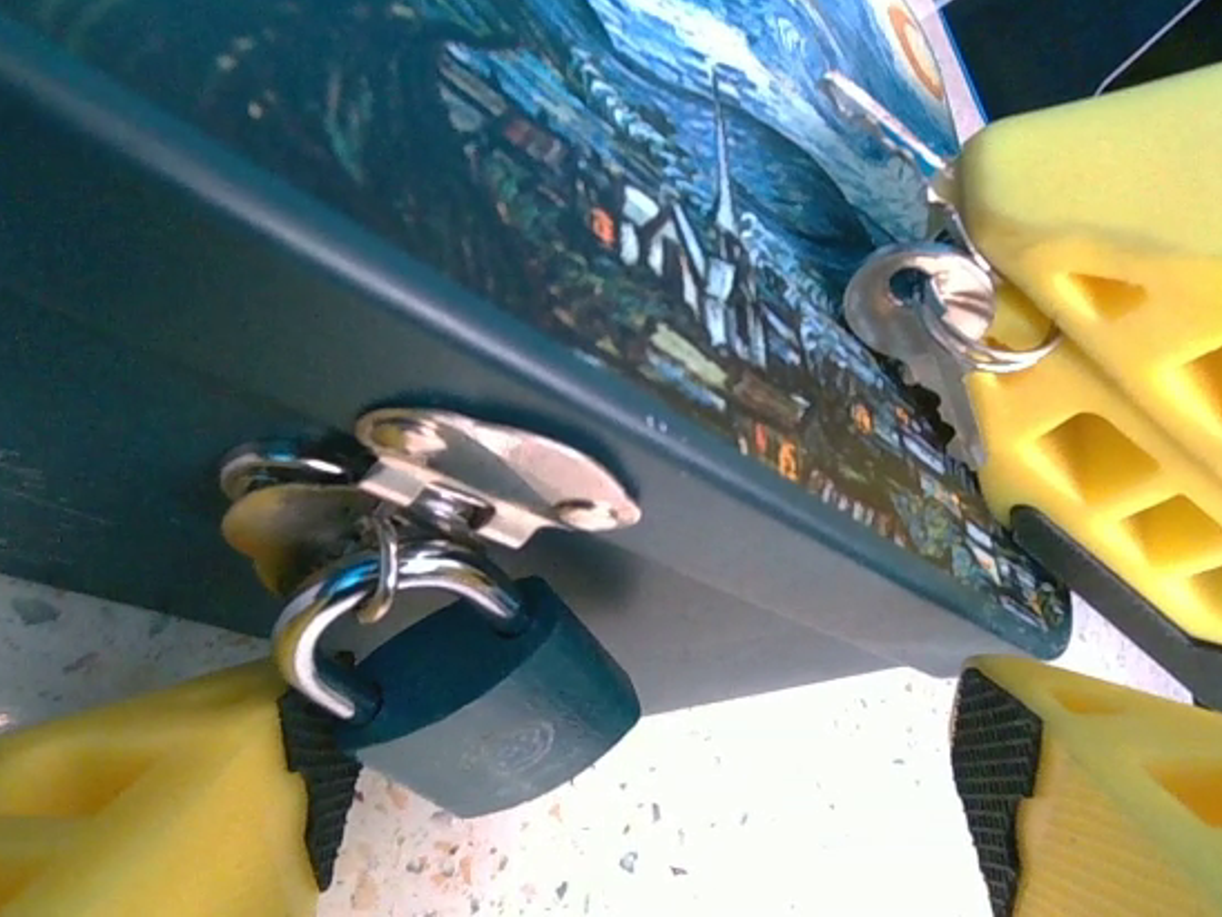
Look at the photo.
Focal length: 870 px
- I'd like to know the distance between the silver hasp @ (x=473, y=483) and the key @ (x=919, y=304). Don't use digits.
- Five centimetres.
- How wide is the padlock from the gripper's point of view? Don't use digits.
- Two centimetres.
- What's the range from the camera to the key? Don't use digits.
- Nine centimetres.
